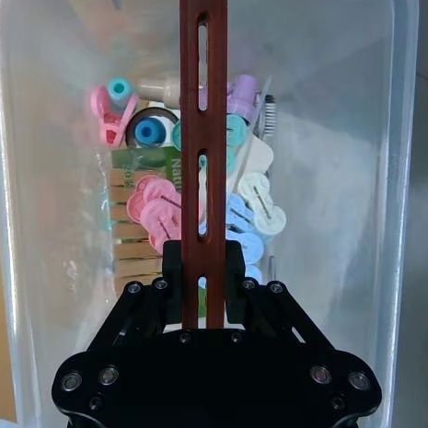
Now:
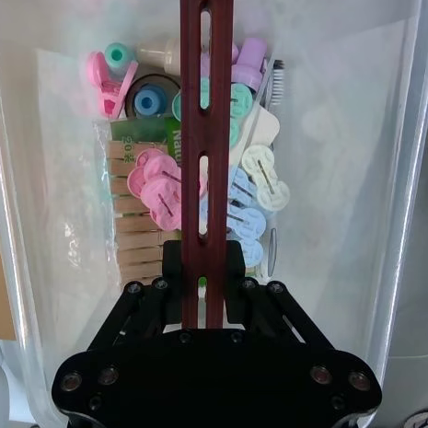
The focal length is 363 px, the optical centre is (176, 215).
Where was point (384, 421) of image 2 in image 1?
out of view
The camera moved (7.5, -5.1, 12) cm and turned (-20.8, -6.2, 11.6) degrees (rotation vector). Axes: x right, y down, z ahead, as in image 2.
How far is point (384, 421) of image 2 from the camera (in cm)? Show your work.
In image 1: out of view, so can't triangulate
Depth ≈ 129.7 cm
